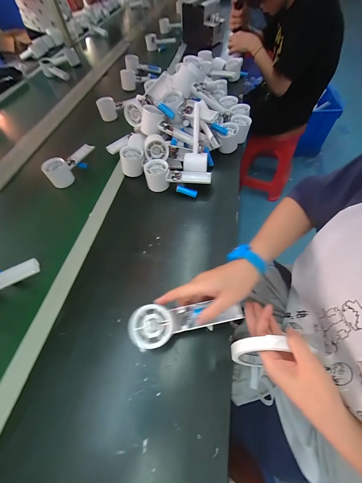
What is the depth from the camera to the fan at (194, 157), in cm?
48.3
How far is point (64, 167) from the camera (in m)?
0.539
